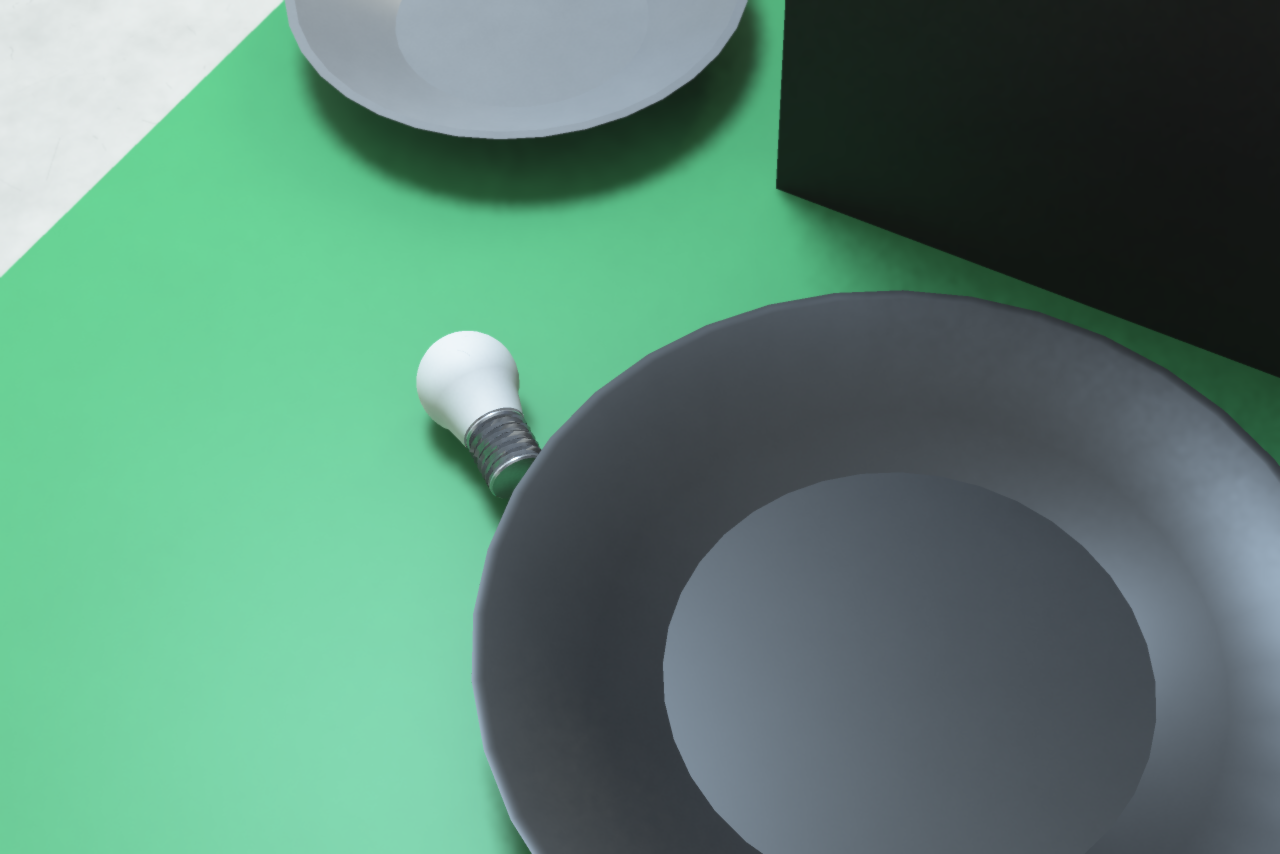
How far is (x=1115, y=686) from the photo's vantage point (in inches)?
17.60

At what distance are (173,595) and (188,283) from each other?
0.10m

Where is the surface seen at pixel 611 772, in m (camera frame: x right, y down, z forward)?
(-0.007, 0.079, 0.429)

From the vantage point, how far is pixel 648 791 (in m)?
0.43

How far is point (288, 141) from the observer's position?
0.57m

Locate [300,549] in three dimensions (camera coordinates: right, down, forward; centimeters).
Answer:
(-8.7, 3.2, 48.1)

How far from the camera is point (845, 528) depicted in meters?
0.48

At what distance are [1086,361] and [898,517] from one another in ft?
0.21

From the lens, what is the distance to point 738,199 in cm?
55.0

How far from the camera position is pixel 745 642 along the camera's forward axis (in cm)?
45.7

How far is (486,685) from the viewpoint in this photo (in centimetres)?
42.8

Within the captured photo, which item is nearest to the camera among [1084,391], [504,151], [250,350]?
[1084,391]

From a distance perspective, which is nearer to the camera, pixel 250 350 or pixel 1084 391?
pixel 1084 391

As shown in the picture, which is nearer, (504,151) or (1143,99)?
(1143,99)

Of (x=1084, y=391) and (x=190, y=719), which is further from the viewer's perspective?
(x=1084, y=391)

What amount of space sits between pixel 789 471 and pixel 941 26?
0.393 feet

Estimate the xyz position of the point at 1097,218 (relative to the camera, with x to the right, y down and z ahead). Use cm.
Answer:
(12.2, -5.5, 49.6)

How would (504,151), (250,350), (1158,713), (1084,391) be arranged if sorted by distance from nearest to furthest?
(1158,713), (1084,391), (250,350), (504,151)

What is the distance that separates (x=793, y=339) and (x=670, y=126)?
108mm

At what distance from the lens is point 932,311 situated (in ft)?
1.61

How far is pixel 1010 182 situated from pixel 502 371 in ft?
0.48

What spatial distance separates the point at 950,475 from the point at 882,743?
80 millimetres

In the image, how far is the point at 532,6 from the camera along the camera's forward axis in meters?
0.60
